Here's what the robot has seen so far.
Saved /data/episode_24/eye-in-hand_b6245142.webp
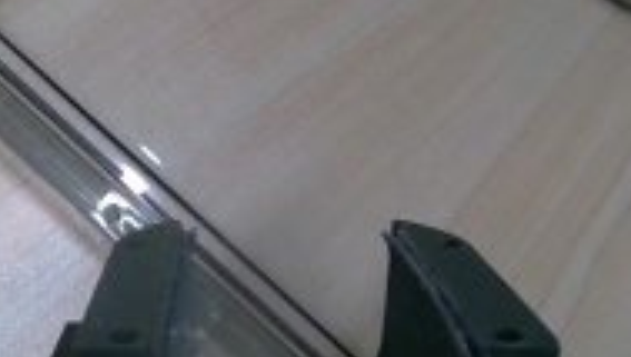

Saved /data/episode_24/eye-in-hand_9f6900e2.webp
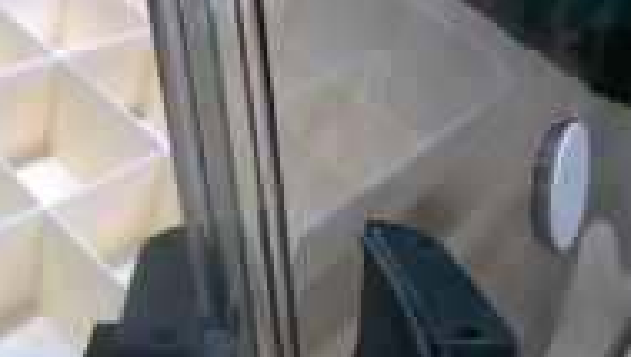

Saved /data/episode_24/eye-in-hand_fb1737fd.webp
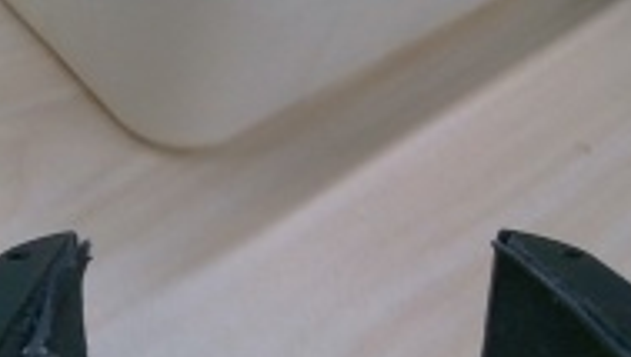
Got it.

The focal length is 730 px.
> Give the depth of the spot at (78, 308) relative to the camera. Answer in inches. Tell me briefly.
The spot at (78, 308) lies at roughly 3.8in from the camera.
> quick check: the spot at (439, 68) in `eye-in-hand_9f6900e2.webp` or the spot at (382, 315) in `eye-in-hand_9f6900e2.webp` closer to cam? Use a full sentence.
For the spot at (439, 68) in `eye-in-hand_9f6900e2.webp` versus the spot at (382, 315) in `eye-in-hand_9f6900e2.webp`, closer to the camera is the spot at (382, 315) in `eye-in-hand_9f6900e2.webp`.
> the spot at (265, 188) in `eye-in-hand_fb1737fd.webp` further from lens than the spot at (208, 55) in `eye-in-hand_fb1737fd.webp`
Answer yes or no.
yes
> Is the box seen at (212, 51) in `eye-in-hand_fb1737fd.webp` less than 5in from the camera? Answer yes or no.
no
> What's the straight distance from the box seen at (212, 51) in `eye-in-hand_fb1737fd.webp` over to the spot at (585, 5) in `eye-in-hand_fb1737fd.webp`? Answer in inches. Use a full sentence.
A string stretched from the box seen at (212, 51) in `eye-in-hand_fb1737fd.webp` to the spot at (585, 5) in `eye-in-hand_fb1737fd.webp` would measure 8.7in.
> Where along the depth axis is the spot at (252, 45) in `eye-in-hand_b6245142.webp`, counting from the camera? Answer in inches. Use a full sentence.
The distance from the camera to the spot at (252, 45) in `eye-in-hand_b6245142.webp` is 5.7in.
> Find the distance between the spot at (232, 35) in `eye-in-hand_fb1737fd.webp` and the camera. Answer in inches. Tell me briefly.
The spot at (232, 35) in `eye-in-hand_fb1737fd.webp` is at a depth of 7.3in.
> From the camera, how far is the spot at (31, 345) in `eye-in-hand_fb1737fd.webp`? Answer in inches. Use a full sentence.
From where the picture was taken, the spot at (31, 345) in `eye-in-hand_fb1737fd.webp` is about 3.0in away.
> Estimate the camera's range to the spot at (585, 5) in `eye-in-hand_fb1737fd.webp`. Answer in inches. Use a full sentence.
The spot at (585, 5) in `eye-in-hand_fb1737fd.webp` appears at a camera distance of 13.7in.
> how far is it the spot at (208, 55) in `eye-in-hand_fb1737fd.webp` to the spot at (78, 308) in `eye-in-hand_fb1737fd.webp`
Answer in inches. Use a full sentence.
A string stretched from the spot at (208, 55) in `eye-in-hand_fb1737fd.webp` to the spot at (78, 308) in `eye-in-hand_fb1737fd.webp` would measure 4.1in.
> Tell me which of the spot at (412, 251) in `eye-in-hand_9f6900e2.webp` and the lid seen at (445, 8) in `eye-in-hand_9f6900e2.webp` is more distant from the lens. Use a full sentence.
Given the spot at (412, 251) in `eye-in-hand_9f6900e2.webp` and the lid seen at (445, 8) in `eye-in-hand_9f6900e2.webp`, the farther one from the lens is the lid seen at (445, 8) in `eye-in-hand_9f6900e2.webp`.
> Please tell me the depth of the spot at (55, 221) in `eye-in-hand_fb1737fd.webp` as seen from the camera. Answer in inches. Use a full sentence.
Looking through the camera, the spot at (55, 221) in `eye-in-hand_fb1737fd.webp` is about 7.7in away.
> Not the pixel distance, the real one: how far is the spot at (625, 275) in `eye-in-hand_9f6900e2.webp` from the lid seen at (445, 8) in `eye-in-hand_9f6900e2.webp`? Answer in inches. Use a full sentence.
The real-world distance between the spot at (625, 275) in `eye-in-hand_9f6900e2.webp` and the lid seen at (445, 8) in `eye-in-hand_9f6900e2.webp` is approximately 7.3in.
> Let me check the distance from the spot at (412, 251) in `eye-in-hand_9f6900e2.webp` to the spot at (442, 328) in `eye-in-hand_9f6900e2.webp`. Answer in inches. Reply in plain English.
Straight-line distance, the spot at (412, 251) in `eye-in-hand_9f6900e2.webp` to the spot at (442, 328) in `eye-in-hand_9f6900e2.webp`: 0.9in.
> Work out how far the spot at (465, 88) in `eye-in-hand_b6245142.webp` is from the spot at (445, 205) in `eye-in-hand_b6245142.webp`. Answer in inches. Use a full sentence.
Between the spot at (465, 88) in `eye-in-hand_b6245142.webp` and the spot at (445, 205) in `eye-in-hand_b6245142.webp`, the distance is 1.2in.
